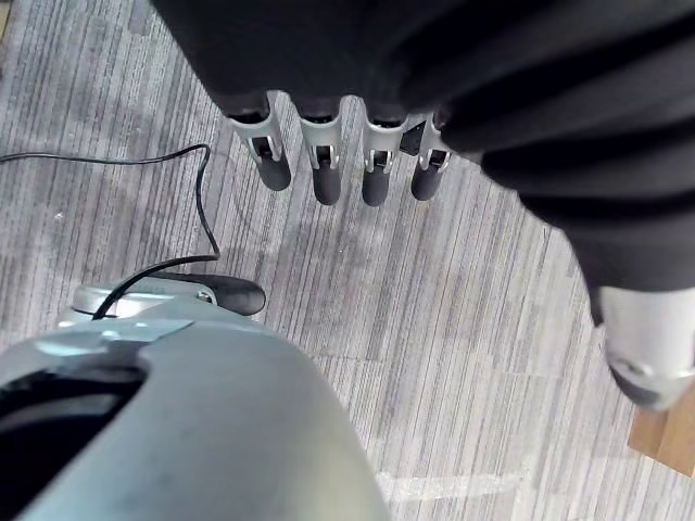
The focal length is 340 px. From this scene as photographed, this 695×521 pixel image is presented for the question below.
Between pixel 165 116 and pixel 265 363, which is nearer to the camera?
pixel 265 363

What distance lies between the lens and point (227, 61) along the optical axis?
0.239 feet

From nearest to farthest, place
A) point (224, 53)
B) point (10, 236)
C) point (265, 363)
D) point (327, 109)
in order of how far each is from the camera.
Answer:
point (224, 53)
point (327, 109)
point (265, 363)
point (10, 236)

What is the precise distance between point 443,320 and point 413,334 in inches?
3.44

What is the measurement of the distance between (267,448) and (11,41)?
692 millimetres

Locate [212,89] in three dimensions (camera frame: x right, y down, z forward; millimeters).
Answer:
(-36, -48, 86)

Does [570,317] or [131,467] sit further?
[570,317]

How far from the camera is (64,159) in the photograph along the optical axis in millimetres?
496

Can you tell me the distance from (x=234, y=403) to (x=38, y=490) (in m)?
0.089

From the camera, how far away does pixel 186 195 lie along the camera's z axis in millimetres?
561

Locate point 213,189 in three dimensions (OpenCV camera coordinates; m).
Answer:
(-0.236, -0.151, 0.569)

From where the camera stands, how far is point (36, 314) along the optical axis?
20.06 inches

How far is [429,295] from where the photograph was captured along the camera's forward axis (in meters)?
0.762

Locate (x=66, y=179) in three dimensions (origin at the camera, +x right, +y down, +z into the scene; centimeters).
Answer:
(-42.8, -14.9, 50.4)

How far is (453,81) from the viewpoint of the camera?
0.058m

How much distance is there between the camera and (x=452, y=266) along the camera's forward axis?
30.68 inches

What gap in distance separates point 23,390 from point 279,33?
0.117 metres

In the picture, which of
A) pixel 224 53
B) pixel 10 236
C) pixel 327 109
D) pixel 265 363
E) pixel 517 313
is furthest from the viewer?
pixel 517 313

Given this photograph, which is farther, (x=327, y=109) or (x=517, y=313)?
(x=517, y=313)

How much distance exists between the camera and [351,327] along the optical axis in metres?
0.690

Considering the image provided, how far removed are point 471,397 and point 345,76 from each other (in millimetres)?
908

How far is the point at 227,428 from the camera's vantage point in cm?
10.2

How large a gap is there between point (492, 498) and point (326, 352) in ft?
2.261
